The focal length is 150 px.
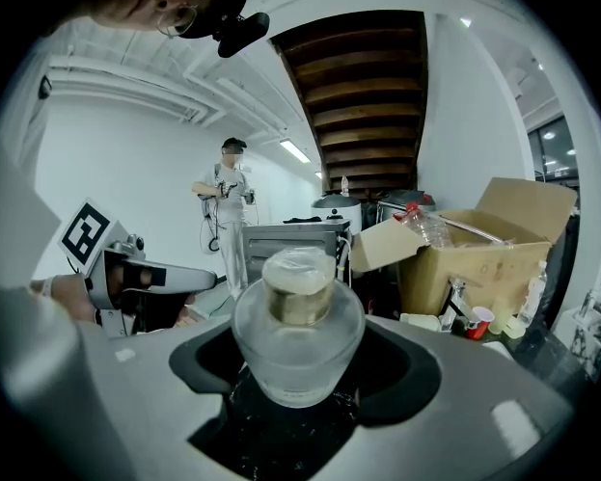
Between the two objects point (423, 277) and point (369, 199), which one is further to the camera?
point (369, 199)

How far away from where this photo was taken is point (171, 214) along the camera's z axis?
1339 millimetres

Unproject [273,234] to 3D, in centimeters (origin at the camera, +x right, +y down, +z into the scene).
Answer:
(-13.0, -2.8, 69.2)

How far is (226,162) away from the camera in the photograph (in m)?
1.214

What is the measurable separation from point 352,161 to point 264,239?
6.192 feet

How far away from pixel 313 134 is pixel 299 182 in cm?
288.3

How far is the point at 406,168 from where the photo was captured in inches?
68.26

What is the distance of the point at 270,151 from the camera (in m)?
3.016

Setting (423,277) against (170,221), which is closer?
(423,277)

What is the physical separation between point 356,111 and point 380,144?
56.9 centimetres

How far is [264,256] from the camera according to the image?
73.7cm

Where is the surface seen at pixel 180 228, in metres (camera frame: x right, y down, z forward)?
(-1.439, -0.143, 1.462)

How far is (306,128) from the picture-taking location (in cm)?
233.1

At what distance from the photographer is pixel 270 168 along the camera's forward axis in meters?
3.068

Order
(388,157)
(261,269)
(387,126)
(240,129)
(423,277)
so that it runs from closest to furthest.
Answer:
(423,277)
(261,269)
(387,126)
(388,157)
(240,129)

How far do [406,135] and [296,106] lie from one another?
4.857 feet

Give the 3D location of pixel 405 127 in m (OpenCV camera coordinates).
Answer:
(1.241, -1.336, 1.245)

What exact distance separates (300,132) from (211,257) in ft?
9.017

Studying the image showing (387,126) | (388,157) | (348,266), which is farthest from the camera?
(388,157)

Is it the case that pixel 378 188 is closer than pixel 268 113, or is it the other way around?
pixel 268 113

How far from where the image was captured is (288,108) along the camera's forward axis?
1.764 m

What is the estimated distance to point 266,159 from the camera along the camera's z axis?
114.83 inches

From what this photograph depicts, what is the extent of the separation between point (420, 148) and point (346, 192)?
1360 millimetres
